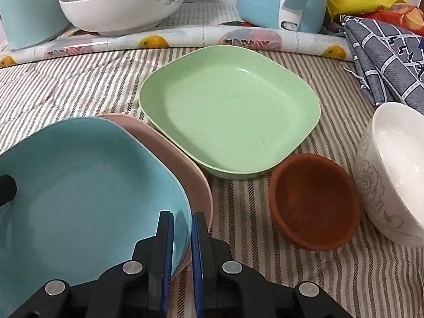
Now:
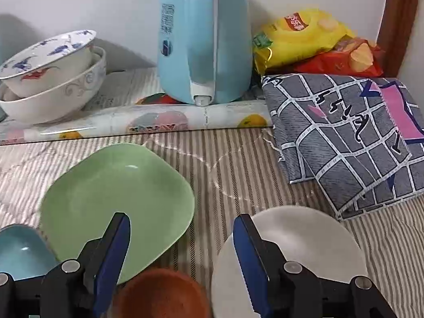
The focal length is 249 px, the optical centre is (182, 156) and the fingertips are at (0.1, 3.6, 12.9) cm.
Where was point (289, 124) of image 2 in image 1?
[374, 53]
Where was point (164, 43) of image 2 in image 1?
out of view
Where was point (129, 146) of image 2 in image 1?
[235, 49]
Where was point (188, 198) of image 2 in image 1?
[312, 99]
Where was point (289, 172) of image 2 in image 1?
[375, 95]
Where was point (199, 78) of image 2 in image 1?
[293, 4]
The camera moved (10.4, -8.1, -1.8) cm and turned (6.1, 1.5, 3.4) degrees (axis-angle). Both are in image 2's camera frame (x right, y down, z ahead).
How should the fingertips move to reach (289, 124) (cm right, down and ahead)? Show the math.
Same point in image 1: (374, 53)
Lens distortion: too large to triangulate
Depth by eye ~ 25.3 cm
Right of the camera ~ 11.7 cm
Down from the camera ~ -3.5 cm
Offset = (right, down, depth) - fingertips = (11.7, -3.5, 25.3) - (0.1, 3.6, 12.9) = (11.6, -7.1, 12.4) cm
Between the fingers? no
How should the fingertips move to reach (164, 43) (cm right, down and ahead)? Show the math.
Same point in image 1: out of view, so can't triangulate
Depth by eye ~ 31.4 cm
Right of the camera ~ -2.4 cm
Down from the camera ~ -15.4 cm
Offset = (right, down, depth) - fingertips = (-2.4, -15.4, 31.4) - (0.1, 3.6, 12.9) = (-2.5, -19.0, 18.5) cm
Between the fingers? no
